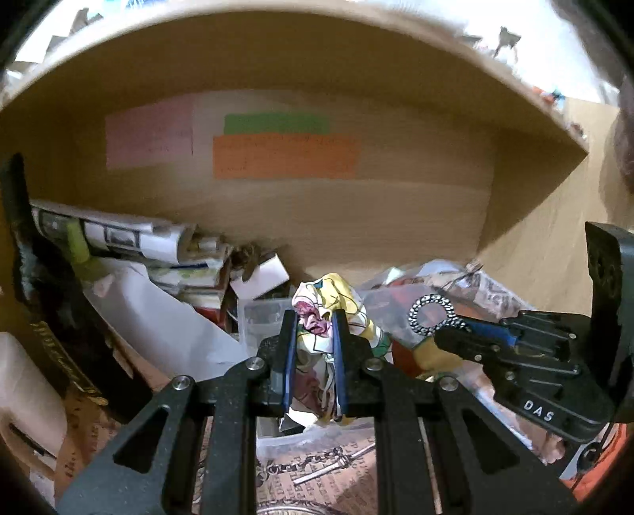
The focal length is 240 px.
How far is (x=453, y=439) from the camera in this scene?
4.2cm

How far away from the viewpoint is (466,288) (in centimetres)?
45.8

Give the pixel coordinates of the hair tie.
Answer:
(432, 317)

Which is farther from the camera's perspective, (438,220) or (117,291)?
(438,220)

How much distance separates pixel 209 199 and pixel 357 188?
0.22 meters

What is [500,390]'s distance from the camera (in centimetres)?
9.1

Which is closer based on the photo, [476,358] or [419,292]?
[476,358]

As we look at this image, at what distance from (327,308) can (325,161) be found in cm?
25.8

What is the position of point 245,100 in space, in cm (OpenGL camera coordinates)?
(-9.3, 20.3, -26.2)

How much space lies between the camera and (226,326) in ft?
0.94

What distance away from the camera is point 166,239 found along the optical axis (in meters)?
0.20

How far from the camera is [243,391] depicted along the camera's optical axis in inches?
2.51

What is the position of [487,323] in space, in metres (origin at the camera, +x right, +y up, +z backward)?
(0.125, -0.050, -0.141)

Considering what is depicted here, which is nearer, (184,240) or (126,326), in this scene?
(126,326)

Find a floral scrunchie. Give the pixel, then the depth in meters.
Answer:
(331, 301), 0.129 meters

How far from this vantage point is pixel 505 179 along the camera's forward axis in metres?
0.36

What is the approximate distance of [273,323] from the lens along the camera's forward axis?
296mm

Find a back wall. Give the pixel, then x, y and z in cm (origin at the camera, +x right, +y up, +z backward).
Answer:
[317,206], at (0.1, 7.2, -35.5)

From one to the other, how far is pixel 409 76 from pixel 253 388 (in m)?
0.26

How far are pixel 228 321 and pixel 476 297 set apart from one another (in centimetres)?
46.1
